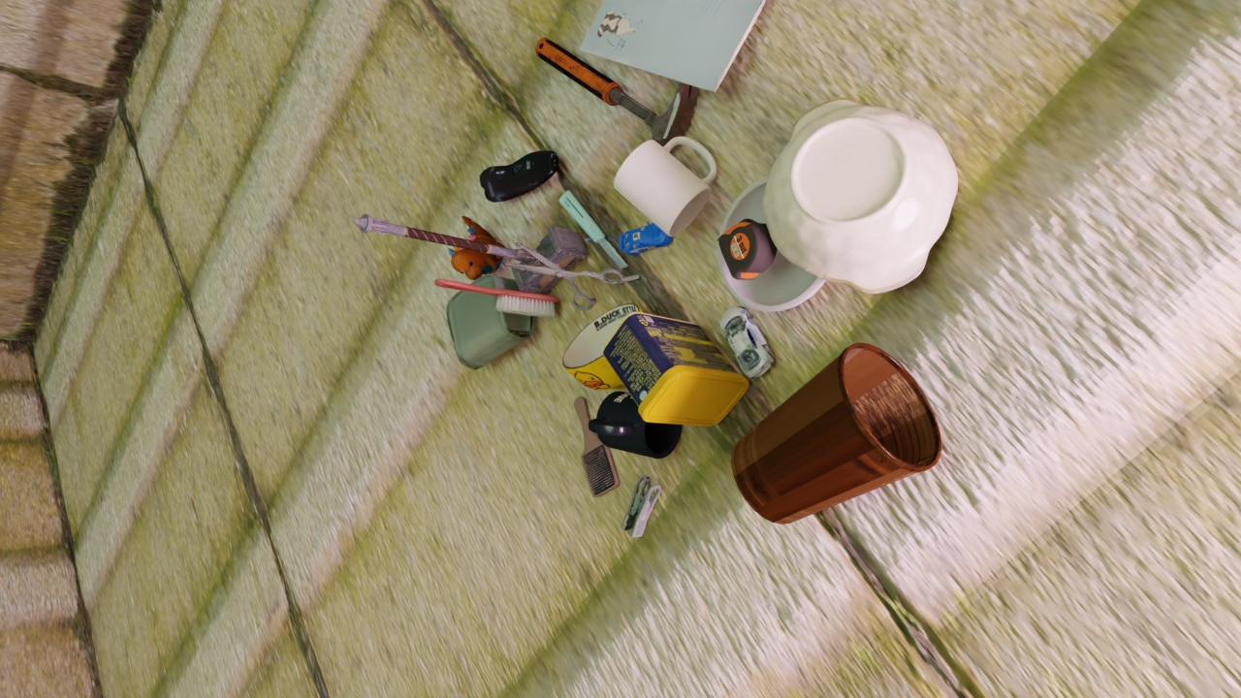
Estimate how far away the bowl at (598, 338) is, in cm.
109.4
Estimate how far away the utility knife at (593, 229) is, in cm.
119.0
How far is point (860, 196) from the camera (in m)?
0.841
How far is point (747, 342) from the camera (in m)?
0.987
